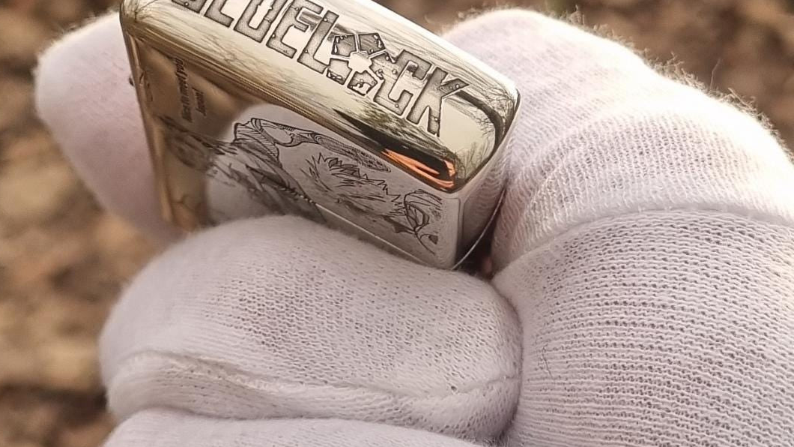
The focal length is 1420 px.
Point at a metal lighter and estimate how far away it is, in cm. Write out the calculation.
Pixel: (307, 102)
Endpoints: (123, 5), (498, 199)
Apparent size = sqrt((498 - 123)^2 + (199 - 5)^2) = 422 px
Real size ≈ 3.8 cm
Distance from the camera = focal length * real size / apparent size = 1420 * 3.8 / 422 = 12.8 cm
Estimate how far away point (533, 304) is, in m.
0.137
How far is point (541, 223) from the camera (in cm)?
13.6
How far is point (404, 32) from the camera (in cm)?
12.7
